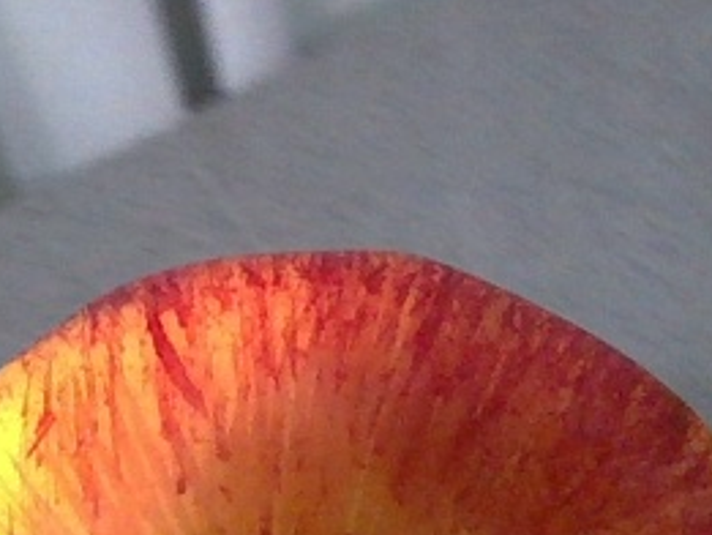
### Give me the range from the camera to the point at (257, 331). Give it in m.
Approximately 0.071 metres.

### So how much further back is the point at (306, 107) than the point at (364, 369), then, in m?
Depth difference is 0.362 metres.

### From the camera, how far is the point at (372, 348), in m?
Somewhere near 0.071 metres.

